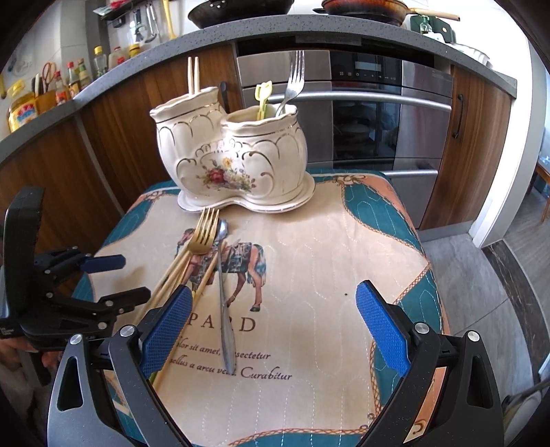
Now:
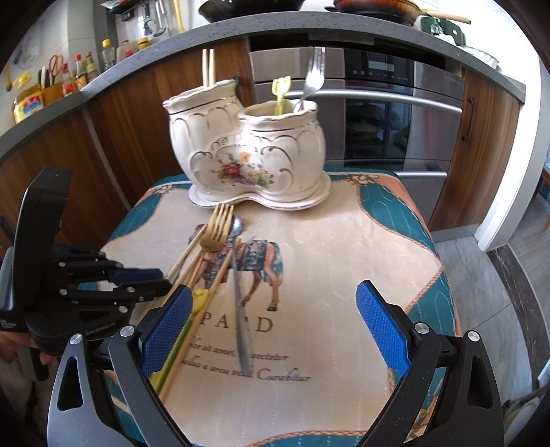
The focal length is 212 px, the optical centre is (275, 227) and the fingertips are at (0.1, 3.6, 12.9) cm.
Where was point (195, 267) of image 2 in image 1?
[182, 270]
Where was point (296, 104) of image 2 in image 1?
[278, 108]
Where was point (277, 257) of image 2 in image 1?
[261, 259]
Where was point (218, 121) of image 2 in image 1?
[201, 128]
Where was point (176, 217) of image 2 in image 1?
[166, 223]
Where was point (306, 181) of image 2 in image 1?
[288, 183]
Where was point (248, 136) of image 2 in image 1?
[230, 142]
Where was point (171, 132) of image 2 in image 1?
[158, 140]
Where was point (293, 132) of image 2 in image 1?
[272, 137]
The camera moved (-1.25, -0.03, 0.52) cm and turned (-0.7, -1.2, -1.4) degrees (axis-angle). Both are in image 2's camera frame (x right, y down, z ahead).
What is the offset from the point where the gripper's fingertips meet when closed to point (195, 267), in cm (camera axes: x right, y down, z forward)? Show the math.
Same point in image 1: (182, 270)
Lens distortion: small
Without the rotation = (182, 270) rotated by (0.7, 1.2, 1.4) degrees = (186, 265)
Disparity in x = 186 - 195 = -9 px, too small to triangulate
Estimated depth: about 20.5 cm
Right of the camera: about -8.2 cm
Down from the camera: about 4.1 cm
Offset = (right, down, depth) - fingertips = (-8.2, 4.1, 20.5) - (0.1, 3.6, 12.9) = (-8.3, 0.5, 7.6) cm
Would closing now pinch that exact spot? no
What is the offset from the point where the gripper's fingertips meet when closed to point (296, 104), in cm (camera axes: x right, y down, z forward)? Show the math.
Same point in image 1: (278, 108)
Lens distortion: too large to triangulate
Estimated depth: about 20.6 cm
Right of the camera: about 2.4 cm
Down from the camera: about -13.6 cm
Offset = (right, down, depth) - fingertips = (2.4, -13.6, 20.6) - (0.1, 3.6, 12.9) = (2.3, -17.2, 7.7) cm
Would closing now pinch that exact spot? no
